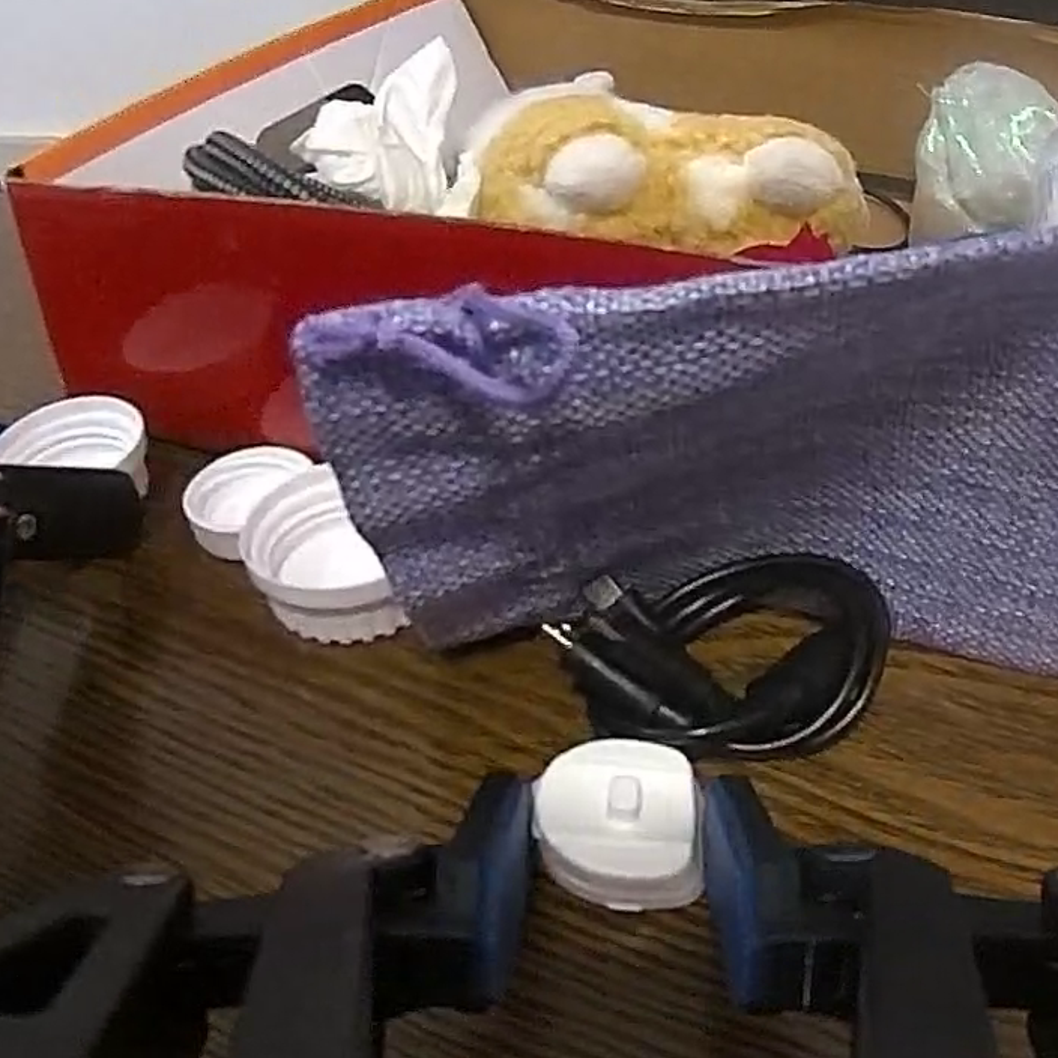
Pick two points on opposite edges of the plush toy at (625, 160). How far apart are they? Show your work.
Real size ≈ 10.9 cm
Opposite edges: (465, 138), (864, 193)
Apparent size = sqrt((864 - 465)^2 + (193 - 138)^2) = 403 px
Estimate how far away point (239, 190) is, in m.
0.235
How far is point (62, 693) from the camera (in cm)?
20.1
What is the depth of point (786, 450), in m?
0.171
